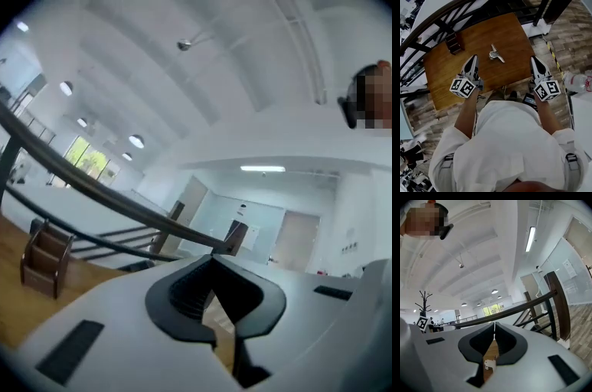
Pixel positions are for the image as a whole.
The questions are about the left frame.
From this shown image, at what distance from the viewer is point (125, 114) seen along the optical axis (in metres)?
4.011

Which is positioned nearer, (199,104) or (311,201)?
(311,201)

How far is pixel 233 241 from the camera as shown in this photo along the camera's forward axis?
3.628 ft

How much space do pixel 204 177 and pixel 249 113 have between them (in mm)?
2351

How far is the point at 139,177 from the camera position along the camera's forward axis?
266.50 inches

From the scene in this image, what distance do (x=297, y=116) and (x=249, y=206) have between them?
2.563 m

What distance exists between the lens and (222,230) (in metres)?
3.445

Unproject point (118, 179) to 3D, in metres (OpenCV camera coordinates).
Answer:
(-4.448, -0.937, 6.043)

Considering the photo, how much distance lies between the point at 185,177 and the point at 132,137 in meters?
2.083

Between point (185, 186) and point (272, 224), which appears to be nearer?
point (272, 224)

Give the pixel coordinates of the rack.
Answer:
(46, 261)

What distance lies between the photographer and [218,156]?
77.63 inches

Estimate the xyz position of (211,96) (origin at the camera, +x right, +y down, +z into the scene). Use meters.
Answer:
(0.325, -2.472, 2.316)

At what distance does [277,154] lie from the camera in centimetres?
114.1

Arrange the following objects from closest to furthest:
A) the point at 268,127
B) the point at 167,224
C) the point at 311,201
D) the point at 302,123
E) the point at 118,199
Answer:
the point at 118,199 < the point at 167,224 < the point at 302,123 < the point at 268,127 < the point at 311,201

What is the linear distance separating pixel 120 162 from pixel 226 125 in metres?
6.172

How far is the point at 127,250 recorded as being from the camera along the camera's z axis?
51.7cm

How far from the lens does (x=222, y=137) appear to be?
224.6 centimetres
